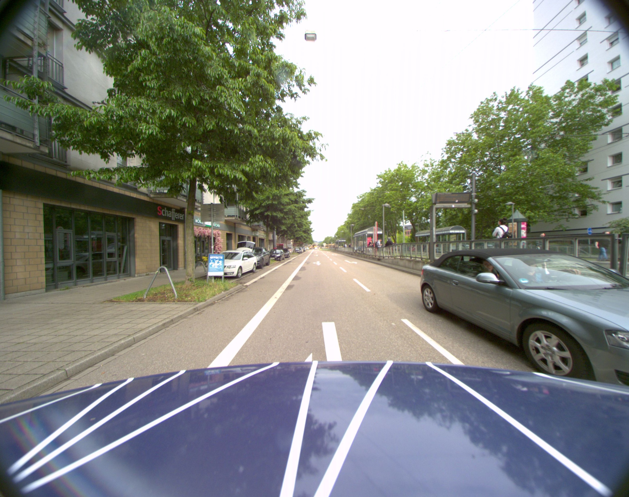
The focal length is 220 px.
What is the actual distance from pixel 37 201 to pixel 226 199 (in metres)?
5.57

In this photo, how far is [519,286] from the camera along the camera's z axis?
3773 mm

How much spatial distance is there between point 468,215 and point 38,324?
47518 mm

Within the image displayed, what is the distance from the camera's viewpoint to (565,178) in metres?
24.9

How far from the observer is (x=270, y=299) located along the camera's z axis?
7503mm

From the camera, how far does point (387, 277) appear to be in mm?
11134

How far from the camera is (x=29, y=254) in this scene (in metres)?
6.91

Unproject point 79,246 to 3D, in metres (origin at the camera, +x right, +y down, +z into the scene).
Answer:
(-15.79, -0.30, 14.79)

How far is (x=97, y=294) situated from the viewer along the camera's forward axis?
7.80 meters

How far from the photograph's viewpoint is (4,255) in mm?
6369

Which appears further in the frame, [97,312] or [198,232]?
[198,232]

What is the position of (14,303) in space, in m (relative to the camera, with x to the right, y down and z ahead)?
(-8.81, 1.54, 6.45)

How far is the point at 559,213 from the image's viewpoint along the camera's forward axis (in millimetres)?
31253

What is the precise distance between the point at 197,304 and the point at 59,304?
13.0ft

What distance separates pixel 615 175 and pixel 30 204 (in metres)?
47.6

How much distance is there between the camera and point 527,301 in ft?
9.01

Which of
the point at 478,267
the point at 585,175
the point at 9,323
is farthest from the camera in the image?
the point at 585,175

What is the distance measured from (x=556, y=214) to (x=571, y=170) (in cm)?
1015

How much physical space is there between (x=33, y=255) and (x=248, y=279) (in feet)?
25.3

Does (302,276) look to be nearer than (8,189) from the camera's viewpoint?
No

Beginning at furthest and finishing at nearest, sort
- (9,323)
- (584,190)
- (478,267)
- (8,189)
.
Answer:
(584,190)
(8,189)
(9,323)
(478,267)

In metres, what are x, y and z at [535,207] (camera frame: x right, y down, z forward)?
(26.32, -5.17, 26.43)
